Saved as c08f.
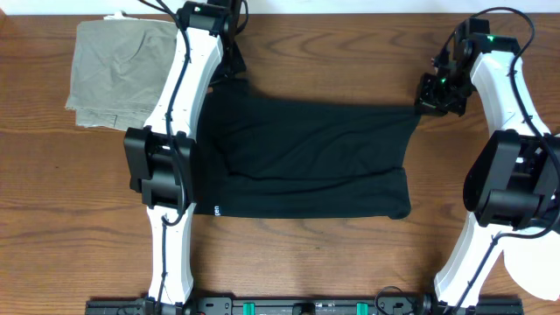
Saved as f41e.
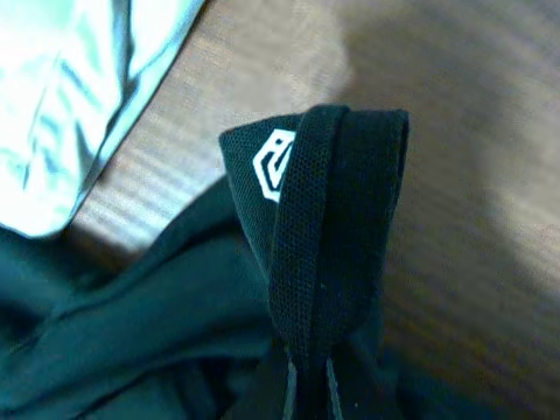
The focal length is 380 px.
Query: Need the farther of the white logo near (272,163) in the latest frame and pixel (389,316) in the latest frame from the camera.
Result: pixel (389,316) in the latest frame
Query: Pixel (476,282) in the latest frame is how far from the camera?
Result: 0.198 m
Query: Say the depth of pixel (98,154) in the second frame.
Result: 0.204 m
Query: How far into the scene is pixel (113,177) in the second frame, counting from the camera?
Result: 0.219 m
